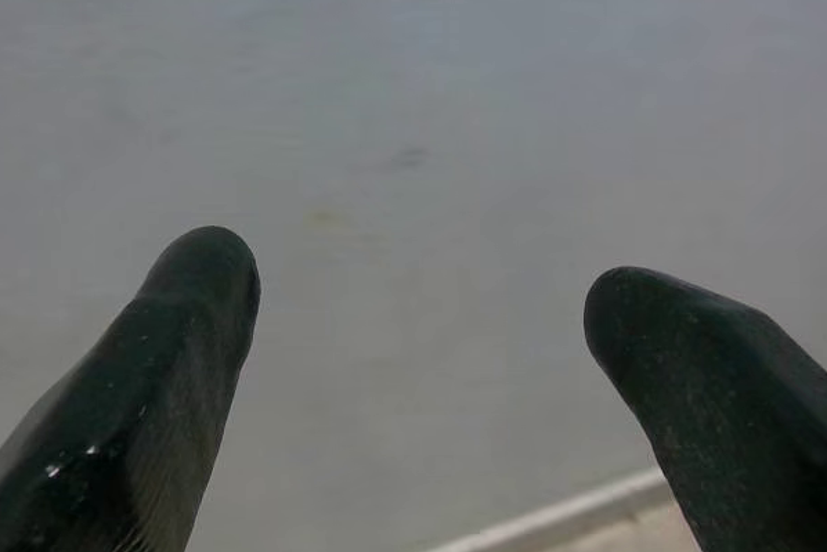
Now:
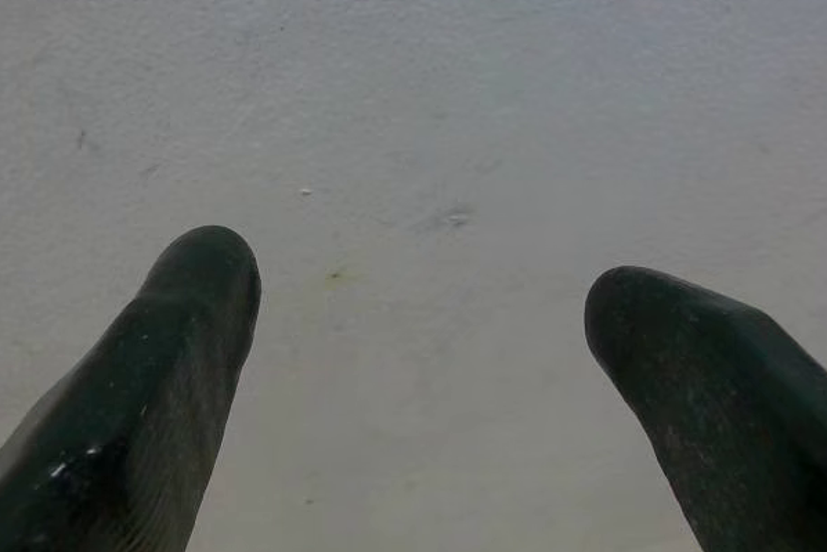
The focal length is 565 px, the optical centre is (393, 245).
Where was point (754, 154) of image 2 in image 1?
[649, 97]
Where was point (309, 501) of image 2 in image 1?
[337, 431]
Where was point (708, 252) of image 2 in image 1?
[629, 178]
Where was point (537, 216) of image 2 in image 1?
[499, 157]
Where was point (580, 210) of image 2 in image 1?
[530, 150]
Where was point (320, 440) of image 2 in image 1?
[345, 368]
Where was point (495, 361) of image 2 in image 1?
[479, 284]
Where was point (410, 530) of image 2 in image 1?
[421, 455]
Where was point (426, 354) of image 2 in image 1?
[425, 282]
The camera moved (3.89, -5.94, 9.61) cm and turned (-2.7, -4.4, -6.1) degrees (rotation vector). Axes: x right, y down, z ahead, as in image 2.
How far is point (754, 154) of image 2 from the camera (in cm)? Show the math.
In image 1: (649, 97)
Lens distortion: small
Without the rotation = (649, 97) rotated by (2.7, 4.4, 6.1) degrees = (724, 94)
Shift in y = 94 - 154 = -60 px
Pixels from centre = 94 - 245 = -151 px
Depth = (focal length * move down - pixels from centre * move ahead) / shift = (565 * (-5.94) - (-151) * 9.61) / (-60) = (-3356.1 - (-1451.11)) / (-60) = -1904.99 / (-60) = 31.7 cm
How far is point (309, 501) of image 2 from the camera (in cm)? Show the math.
In image 1: (337, 431)
Lens distortion: small
Without the rotation = (337, 431) rotated by (2.7, 4.4, 6.1) degrees = (363, 396)
Shift in y = 396 - 501 = -105 px
Pixels from centre = 396 - 245 = 151 px
Depth = (focal length * move down - pixels from centre * move ahead) / shift = (565 * (-5.94) - 151 * 9.61) / (-105) = (-3356.1 - 1451.11) / (-105) = -4807.21 / (-105) = 45.8 cm
